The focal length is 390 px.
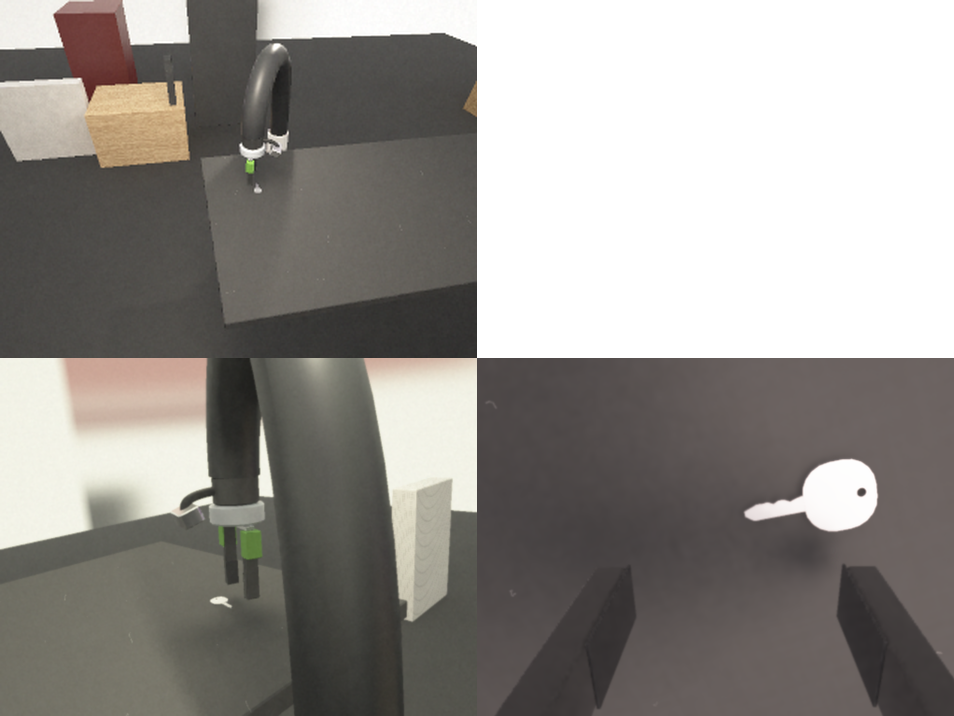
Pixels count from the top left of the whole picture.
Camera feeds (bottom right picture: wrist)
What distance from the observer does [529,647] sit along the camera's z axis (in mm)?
183

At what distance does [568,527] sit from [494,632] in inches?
2.54

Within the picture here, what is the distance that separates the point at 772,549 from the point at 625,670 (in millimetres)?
90

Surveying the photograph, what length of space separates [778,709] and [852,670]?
4.0cm

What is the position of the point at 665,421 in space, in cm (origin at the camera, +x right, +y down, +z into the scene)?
(-1.8, -4.2, 14.0)

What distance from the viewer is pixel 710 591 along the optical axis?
16.6cm

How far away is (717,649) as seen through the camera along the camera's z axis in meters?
0.18

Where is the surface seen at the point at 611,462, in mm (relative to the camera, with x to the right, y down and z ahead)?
(-39, -28, 147)

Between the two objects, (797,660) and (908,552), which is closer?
(908,552)

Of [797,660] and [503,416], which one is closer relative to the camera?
[503,416]

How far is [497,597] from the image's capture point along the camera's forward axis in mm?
174

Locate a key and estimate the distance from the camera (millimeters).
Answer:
(828,496), 143 millimeters

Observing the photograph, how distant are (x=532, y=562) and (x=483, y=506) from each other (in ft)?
0.09

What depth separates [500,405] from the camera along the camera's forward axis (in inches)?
5.60

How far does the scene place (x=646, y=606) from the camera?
0.560 feet

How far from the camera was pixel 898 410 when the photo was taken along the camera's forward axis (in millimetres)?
132

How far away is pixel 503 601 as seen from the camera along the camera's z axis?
0.17 m
